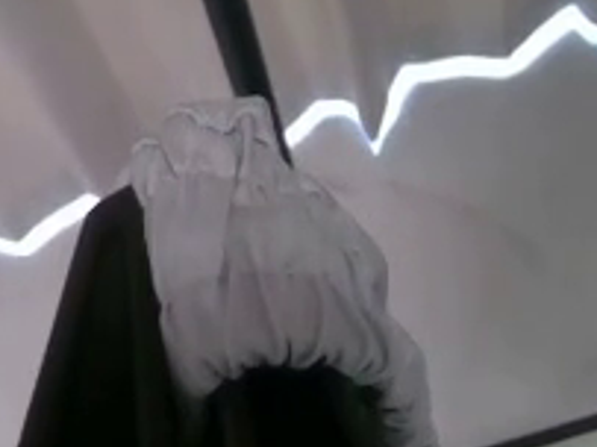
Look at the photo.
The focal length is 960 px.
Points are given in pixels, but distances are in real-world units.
1. Distance from the spot at <54, 113> to the spot at <51, 7>?
About 0.16 m.
2. How far away does the spot at <507, 416> sit from the point where this was shot?
About 1.30 m.
3. Could you estimate how far the spot at <466, 389> is from the camera?
About 1.33 m.
4. camera to the spot at <95, 142> distance pls
About 1.44 m.
